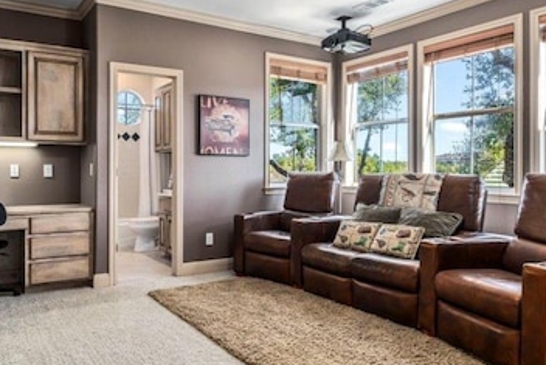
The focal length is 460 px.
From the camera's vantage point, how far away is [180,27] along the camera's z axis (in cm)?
468

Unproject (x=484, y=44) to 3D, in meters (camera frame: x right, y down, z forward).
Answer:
(1.97, -1.31, 4.48)

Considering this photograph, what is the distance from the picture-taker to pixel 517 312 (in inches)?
103

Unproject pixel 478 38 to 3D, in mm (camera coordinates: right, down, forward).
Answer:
(1928, -1385, 4521)

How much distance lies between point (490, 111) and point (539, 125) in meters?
0.46

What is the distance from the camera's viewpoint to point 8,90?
13.1 ft

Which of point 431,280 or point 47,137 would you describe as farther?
point 47,137

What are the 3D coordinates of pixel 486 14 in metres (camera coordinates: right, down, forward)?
(1.97, -1.58, 4.44)

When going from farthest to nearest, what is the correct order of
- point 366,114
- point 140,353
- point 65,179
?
1. point 366,114
2. point 65,179
3. point 140,353

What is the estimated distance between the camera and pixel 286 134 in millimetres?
5734

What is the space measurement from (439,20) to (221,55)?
230cm

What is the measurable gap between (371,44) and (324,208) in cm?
203

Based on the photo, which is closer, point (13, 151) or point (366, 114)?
point (13, 151)

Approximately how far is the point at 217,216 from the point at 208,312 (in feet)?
5.36

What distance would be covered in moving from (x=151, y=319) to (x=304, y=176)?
7.78 feet

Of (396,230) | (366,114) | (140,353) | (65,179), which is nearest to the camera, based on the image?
(140,353)

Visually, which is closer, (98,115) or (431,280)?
(431,280)

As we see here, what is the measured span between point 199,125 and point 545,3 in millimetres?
3288

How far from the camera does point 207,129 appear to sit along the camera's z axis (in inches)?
192

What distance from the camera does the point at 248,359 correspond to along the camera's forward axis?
274 centimetres

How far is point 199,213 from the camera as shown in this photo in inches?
193

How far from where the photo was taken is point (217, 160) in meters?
5.03

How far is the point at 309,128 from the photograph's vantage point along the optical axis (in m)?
5.92
